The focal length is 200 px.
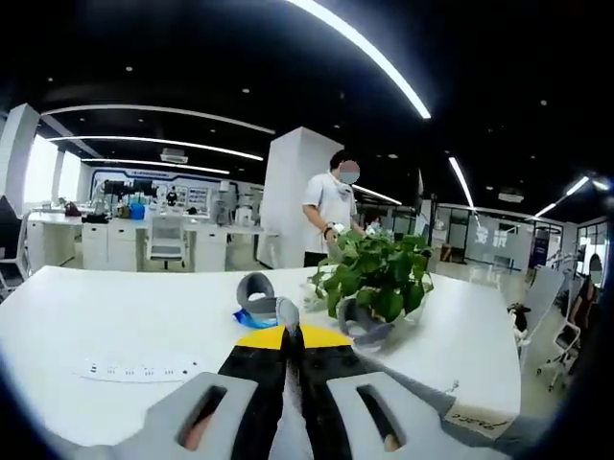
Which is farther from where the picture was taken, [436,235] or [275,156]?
[436,235]

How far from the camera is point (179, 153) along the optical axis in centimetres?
506.1

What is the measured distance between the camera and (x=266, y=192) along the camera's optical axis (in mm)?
3877

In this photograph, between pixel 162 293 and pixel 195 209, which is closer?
pixel 162 293

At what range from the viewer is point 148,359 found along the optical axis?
0.255 m

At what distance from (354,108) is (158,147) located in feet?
17.408

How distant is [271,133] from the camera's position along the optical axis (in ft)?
12.682

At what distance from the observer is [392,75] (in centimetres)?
143.1

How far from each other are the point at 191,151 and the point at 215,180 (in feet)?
4.053

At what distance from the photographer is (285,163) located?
3462mm

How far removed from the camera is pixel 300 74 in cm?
200.1

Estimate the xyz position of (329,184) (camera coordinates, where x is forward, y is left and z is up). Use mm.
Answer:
(1448, -211, 356)

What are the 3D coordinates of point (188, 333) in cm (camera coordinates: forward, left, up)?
(39.5, 27.1, -24.1)

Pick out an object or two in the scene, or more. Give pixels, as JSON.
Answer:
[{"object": "tag", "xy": [478, 419]}]

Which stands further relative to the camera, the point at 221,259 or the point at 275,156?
the point at 275,156

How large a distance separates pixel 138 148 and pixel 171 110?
286.9 centimetres

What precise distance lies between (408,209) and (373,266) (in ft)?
17.010

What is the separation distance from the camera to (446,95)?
1.569 meters
